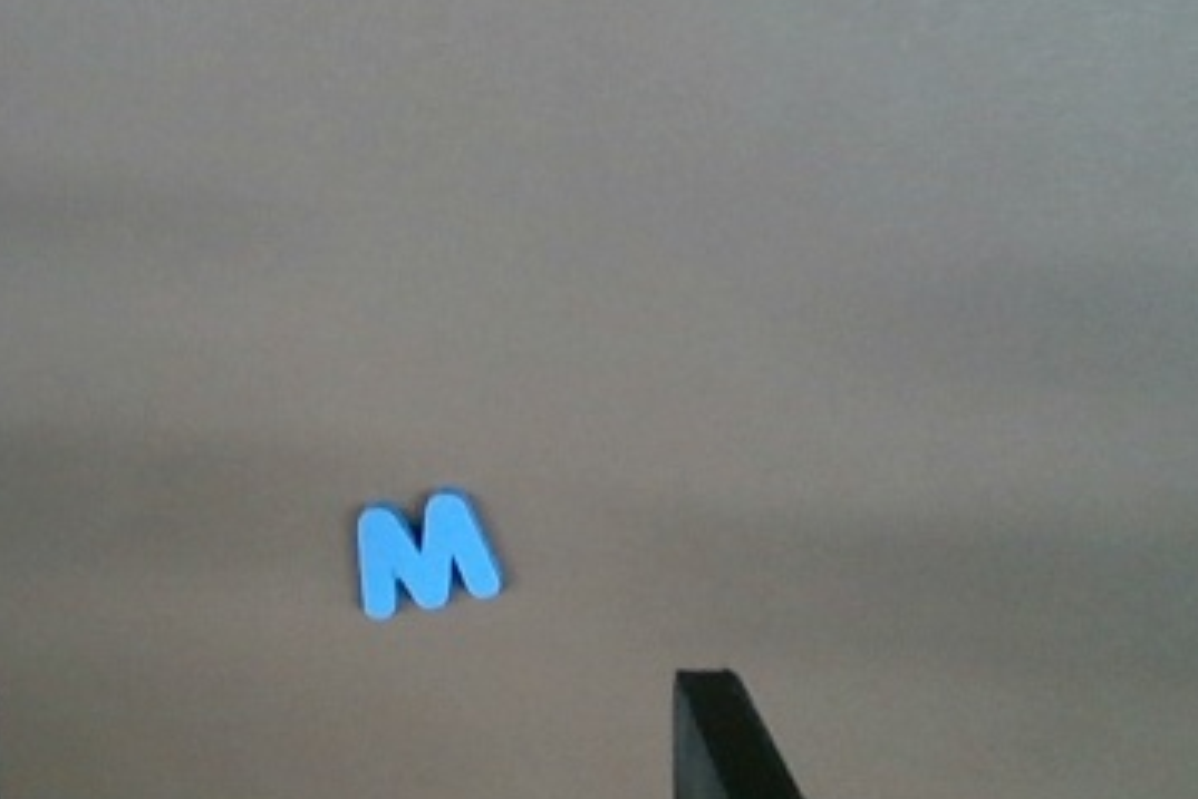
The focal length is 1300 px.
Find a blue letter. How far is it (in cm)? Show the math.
Pixel: (453, 546)
Edges: (361, 565), (485, 539)
Apparent size = √((485 - 361)² + (565 - 539)²) = 127 px
Physical size ≈ 3.5 cm
Depth = focal length × physical size / apparent size = 1300 × 3.5 / 127 = 35.8 cm
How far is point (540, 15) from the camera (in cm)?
34.0
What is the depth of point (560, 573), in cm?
36.0
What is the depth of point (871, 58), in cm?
33.4
